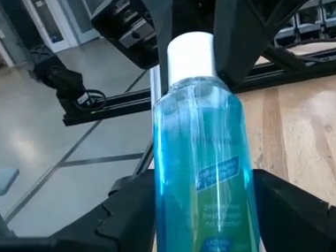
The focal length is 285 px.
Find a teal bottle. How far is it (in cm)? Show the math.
Pixel: (201, 162)
Opposite edges: (154, 162), (249, 159)
Size in pixels = √((249 − 154)² + (162 − 159)²) = 95 px
Actual size ≈ 3.2 cm
Distance = focal length × actual size / size in pixels = 285 × 3.2 / 95 = 9.6 cm
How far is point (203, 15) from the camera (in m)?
0.162
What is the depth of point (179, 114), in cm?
10.0
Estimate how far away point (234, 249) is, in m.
0.083
